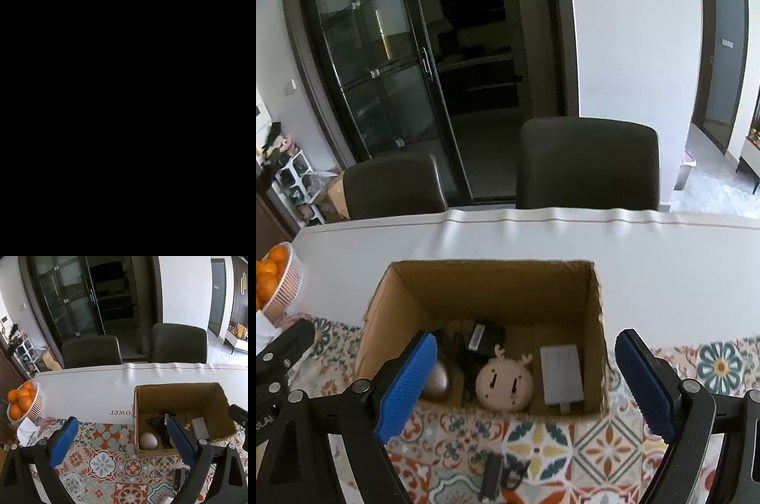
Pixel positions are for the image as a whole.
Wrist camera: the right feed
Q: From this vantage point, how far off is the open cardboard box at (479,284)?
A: 29.0cm
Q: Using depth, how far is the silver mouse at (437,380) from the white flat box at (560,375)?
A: 15.9cm
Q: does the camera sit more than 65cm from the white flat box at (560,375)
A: no
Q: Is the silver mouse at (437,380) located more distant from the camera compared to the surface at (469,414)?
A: yes
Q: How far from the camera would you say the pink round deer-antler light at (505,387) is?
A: 27.5cm
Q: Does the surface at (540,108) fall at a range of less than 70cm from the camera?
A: no
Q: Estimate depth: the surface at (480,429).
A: 28.1cm
